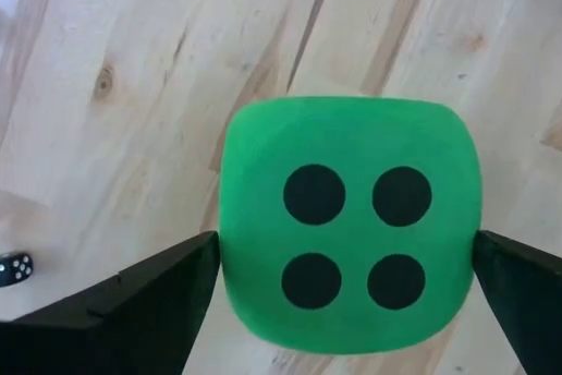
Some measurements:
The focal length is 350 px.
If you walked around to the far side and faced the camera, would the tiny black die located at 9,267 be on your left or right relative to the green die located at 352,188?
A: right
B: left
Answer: A: right
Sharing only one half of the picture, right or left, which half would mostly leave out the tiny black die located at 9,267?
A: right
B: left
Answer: A: right
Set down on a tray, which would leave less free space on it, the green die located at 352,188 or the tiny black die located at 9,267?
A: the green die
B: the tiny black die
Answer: A: the green die
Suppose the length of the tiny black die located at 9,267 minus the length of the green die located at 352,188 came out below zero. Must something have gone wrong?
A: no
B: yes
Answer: A: no
